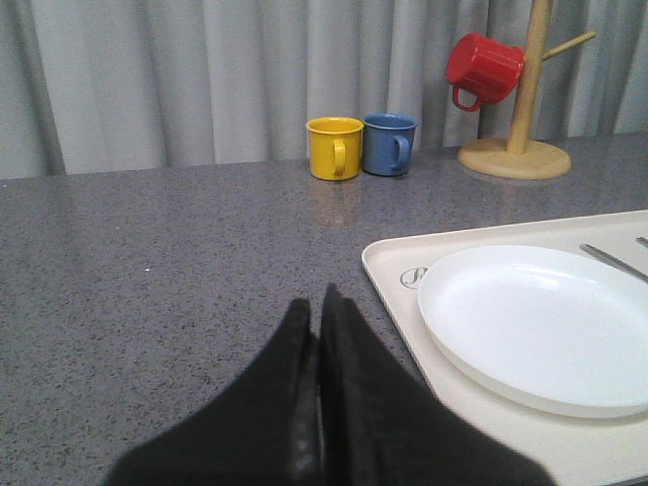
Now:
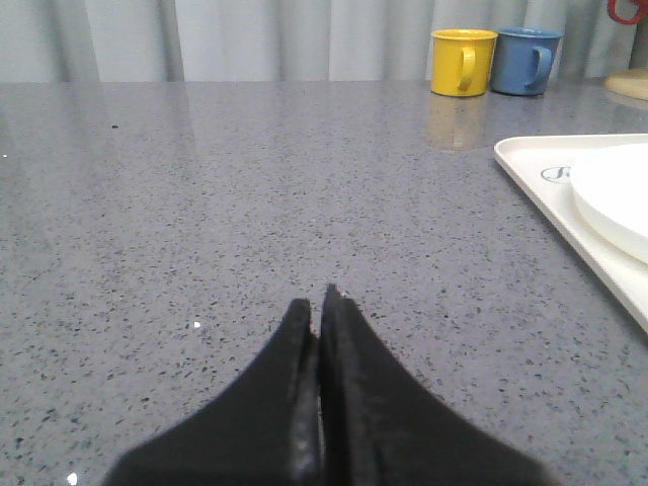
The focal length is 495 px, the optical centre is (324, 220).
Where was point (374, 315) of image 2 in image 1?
hidden
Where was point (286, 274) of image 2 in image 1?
hidden
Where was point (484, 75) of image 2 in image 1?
[355, 160]
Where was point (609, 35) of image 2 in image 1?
[458, 113]
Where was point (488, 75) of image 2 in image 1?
[359, 159]
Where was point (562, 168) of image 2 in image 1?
[418, 269]
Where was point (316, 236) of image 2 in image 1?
[204, 383]
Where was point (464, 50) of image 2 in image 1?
[335, 142]
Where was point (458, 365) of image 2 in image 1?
out of view
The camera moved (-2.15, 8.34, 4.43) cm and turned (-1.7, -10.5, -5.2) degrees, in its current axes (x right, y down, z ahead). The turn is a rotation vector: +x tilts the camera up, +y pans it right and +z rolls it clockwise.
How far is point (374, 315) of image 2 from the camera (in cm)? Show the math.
Match in image 1: hidden, so can't triangulate
Depth ≈ 23.1 cm
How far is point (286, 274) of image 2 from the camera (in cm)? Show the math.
Match in image 1: hidden, so can't triangulate
Depth ≈ 26.2 cm
